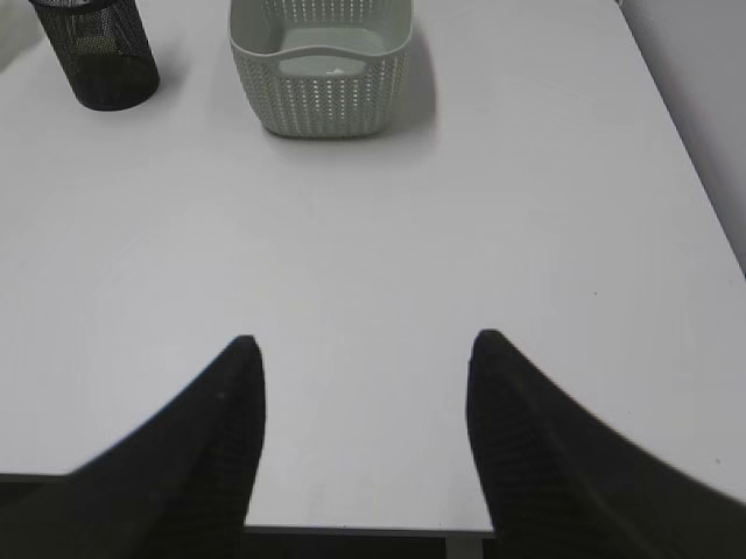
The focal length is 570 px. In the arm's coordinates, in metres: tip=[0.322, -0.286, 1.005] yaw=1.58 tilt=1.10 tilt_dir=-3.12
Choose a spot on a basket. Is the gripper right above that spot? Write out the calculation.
Basket: at (294, 78)
Where the gripper would land: below the image
Offset right in the image ≈ -0.053 m
Offset up in the image ≈ 0.322 m
Image right, in the arm's axes = (cos(yaw), sin(yaw)) = (cos(1.58), sin(1.58)) = (-0.009, 1.000)
Image up, in the arm's axes = (-sin(yaw), cos(yaw)) = (-1.000, -0.009)
Move = offset right * image right + offset up * image up = -0.053 * (-0.009, 1.000) + 0.322 * (-1.000, -0.009) = (-0.322, -0.056) m
Goal = tip + move = (0.322, -0.286) + (-0.322, -0.056) = (0.000, -0.342) m
Length of the move = sqrt((-0.322)^2 + (-0.056)^2) = 0.327 m
Lined up (within 0.02 m)? 0.327 >= 0.02, so no
